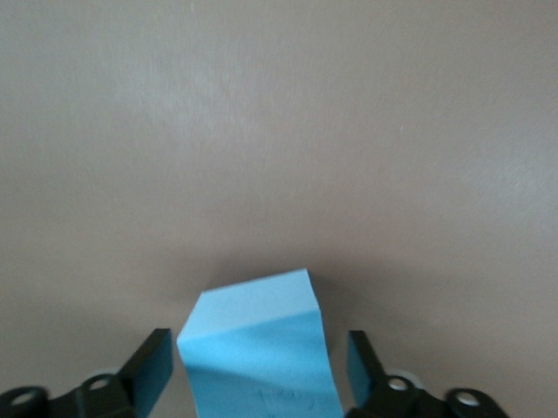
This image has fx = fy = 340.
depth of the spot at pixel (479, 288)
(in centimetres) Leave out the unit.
19.6
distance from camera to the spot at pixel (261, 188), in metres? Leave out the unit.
0.185
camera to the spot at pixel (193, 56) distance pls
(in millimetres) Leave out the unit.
174
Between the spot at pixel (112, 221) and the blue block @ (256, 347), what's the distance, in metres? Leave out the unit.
0.107
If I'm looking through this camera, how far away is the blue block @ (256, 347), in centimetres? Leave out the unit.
13.9
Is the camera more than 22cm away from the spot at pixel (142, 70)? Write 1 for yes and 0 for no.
0
